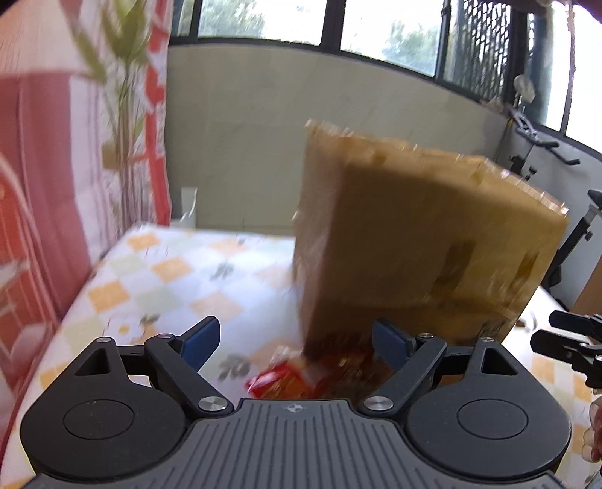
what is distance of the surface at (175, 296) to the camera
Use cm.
34.9 cm

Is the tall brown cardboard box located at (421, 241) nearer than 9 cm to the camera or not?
Nope

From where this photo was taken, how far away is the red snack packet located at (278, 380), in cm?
24.3 cm

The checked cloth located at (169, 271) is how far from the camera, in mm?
393 mm

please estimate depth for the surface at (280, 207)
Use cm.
153.2 cm

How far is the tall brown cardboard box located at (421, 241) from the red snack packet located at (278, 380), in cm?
17.6 cm

